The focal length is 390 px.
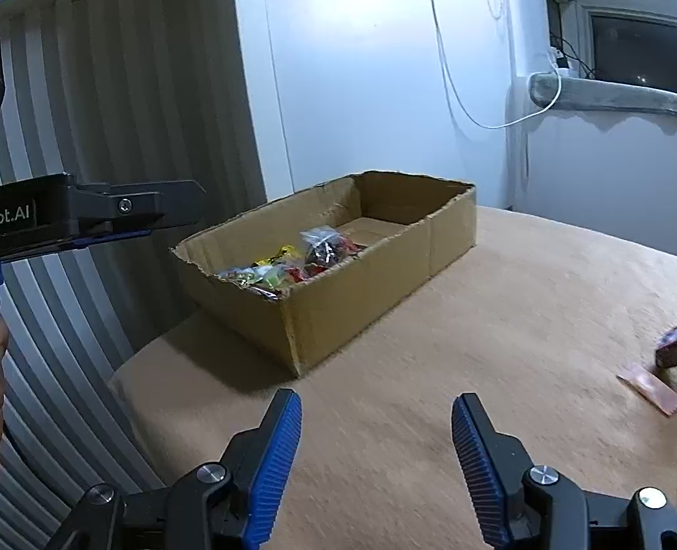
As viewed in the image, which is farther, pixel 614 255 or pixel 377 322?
pixel 614 255

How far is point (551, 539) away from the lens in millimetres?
49

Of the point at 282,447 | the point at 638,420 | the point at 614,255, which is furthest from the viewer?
the point at 614,255

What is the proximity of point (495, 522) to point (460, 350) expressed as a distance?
182 millimetres

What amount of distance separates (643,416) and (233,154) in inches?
17.24

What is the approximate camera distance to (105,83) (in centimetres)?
34.0

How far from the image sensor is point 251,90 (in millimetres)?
339

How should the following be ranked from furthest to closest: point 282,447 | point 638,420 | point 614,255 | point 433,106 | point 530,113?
point 530,113
point 433,106
point 614,255
point 638,420
point 282,447

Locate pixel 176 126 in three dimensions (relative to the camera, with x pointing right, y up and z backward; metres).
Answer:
(-0.202, 0.185, -0.420)

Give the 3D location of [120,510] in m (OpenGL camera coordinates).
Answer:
(-0.050, -0.050, -0.063)

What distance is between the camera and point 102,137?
36.0 cm

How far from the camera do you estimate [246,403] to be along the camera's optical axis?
225 millimetres

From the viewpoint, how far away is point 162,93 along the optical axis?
15.47 inches

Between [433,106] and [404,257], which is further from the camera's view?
[433,106]

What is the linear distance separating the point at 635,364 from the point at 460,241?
199 mm

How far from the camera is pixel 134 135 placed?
38.8cm

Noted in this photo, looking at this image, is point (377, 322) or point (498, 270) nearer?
point (377, 322)

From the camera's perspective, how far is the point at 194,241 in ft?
1.10

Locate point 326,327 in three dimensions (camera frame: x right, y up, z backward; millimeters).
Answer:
(-8, -33, -243)

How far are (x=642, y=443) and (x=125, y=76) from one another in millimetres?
563

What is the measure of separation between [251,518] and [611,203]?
86.2cm

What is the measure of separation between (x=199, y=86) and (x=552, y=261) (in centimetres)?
44.1

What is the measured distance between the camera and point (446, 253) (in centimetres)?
33.2
